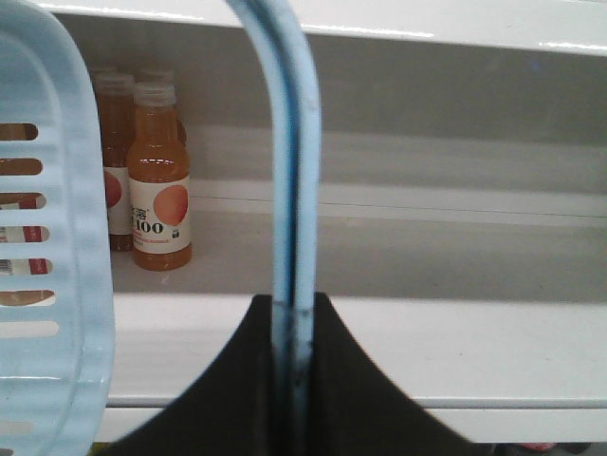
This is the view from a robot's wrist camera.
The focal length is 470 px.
Is pixel (519,36) in excess of 60 centimetres from the lens? (yes/no) Answer: no
Tell me which of pixel (359,352) and the basket located at (46,286) is more distant from the lens. Answer: The more distant is the basket located at (46,286).
What's the length of the vector from the basket located at (46,286) to pixel (550,87)? Report lengths in centimeters. Answer: I'd say 63.4 centimetres.
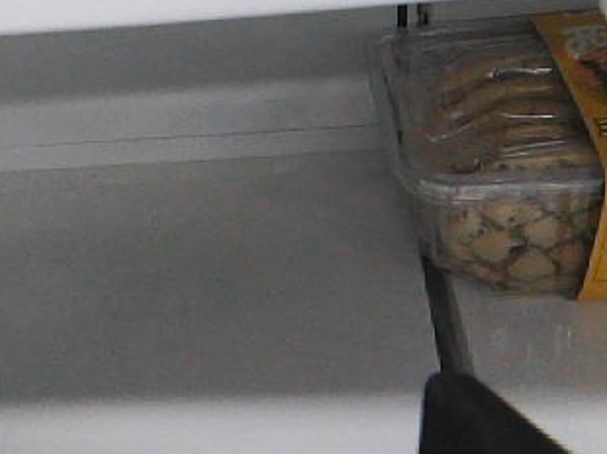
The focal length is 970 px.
Is the snack tray located at (586,157) in excess of 60 centimetres from the lens? (yes/no) Answer: no
Tell me which of pixel (559,147) and pixel (6,102) is more distant from the lens. Answer: The more distant is pixel (6,102).
What's the length of the vector from pixel (559,300) to the snack tray located at (586,157)? Report lengths in centimeters. Answer: I'd say 8.5 centimetres.
